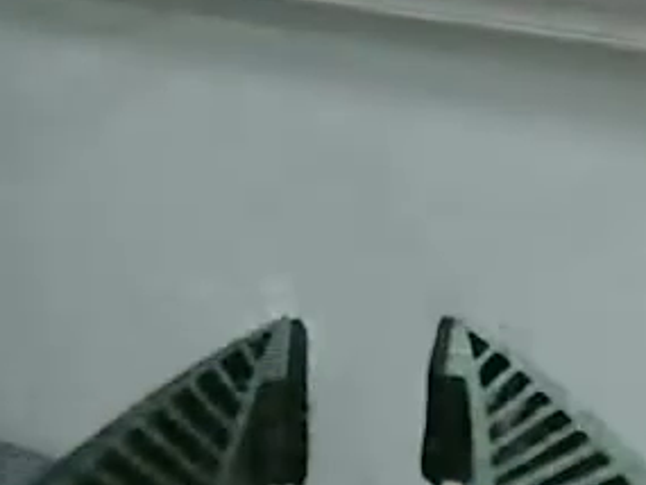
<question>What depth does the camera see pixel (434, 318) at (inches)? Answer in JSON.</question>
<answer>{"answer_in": 17.2}</answer>
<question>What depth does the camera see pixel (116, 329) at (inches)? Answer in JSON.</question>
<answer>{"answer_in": 19.7}</answer>
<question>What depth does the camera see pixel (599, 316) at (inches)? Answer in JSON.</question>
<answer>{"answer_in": 16.1}</answer>
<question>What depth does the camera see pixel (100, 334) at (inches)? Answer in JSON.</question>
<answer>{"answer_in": 19.8}</answer>
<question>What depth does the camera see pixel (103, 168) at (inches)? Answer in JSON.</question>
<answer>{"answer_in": 18.6}</answer>
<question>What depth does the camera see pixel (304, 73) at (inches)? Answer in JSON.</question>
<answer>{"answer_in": 16.5}</answer>
